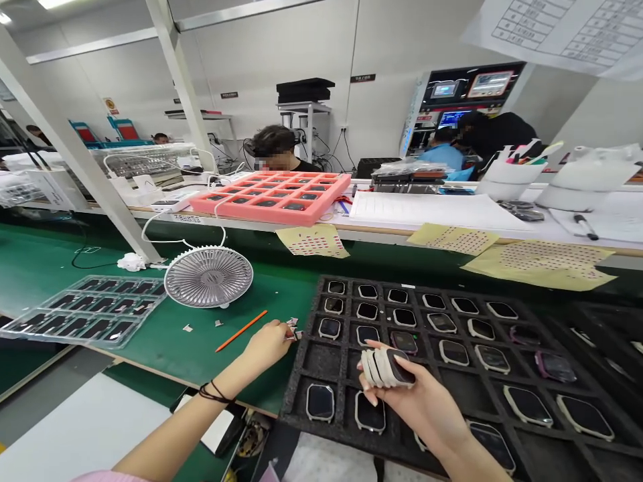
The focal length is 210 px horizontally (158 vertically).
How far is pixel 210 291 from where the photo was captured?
1.323 feet

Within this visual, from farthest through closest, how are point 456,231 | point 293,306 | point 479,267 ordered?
point 293,306
point 479,267
point 456,231

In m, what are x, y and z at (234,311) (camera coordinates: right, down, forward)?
(-0.209, 0.223, 0.480)

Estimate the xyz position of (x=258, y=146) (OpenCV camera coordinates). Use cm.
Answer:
(-31.2, -60.9, 101.1)

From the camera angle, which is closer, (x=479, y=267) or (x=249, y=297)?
(x=479, y=267)

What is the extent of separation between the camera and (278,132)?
0.990m

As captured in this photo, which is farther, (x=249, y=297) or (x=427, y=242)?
(x=249, y=297)

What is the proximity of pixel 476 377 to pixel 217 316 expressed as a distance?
0.489m

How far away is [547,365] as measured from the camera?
0.399m

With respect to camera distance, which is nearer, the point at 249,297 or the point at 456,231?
the point at 456,231

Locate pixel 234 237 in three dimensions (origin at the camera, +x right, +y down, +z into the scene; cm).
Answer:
(-46.8, -2.3, 108.3)

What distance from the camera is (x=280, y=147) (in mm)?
977

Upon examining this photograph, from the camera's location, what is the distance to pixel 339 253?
507mm

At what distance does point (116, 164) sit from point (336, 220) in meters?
0.742

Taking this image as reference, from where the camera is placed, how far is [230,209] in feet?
1.458

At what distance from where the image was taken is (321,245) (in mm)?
486

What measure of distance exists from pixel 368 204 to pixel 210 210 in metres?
0.371

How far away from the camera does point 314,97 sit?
6.914ft

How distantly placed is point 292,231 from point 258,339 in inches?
11.12

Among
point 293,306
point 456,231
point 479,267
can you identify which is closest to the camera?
point 456,231

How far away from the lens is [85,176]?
1.377ft

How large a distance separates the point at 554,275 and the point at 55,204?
110.2 cm

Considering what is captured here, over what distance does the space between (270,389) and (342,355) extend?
142 millimetres
